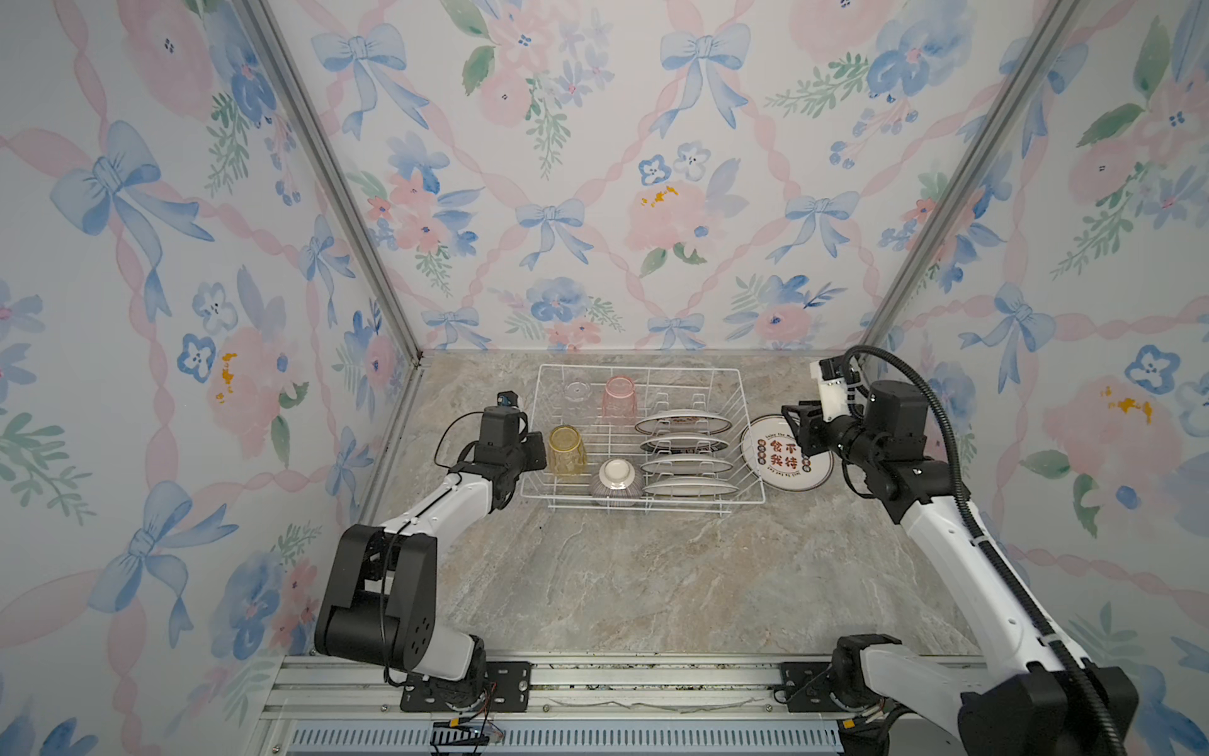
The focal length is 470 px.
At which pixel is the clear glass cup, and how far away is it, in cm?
(579, 389), 101.8 cm
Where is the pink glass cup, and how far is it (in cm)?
(623, 406), 101.8 cm
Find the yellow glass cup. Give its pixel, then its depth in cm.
(569, 452), 91.7 cm
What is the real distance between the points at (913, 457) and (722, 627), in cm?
43.5
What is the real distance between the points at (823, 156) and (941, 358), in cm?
48.4
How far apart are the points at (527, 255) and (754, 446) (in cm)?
65.9
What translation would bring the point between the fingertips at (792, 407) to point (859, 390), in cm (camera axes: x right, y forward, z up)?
3.9, -14.0, 2.5
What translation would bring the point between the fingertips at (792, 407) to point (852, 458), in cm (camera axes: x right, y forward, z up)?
2.8, -14.6, -7.0
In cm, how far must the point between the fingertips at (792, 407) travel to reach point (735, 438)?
20.7
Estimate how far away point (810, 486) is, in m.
0.967
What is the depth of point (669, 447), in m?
0.975
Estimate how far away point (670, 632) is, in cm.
81.3
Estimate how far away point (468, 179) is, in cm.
91.7
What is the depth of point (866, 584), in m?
0.861
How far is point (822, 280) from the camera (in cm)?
110.1
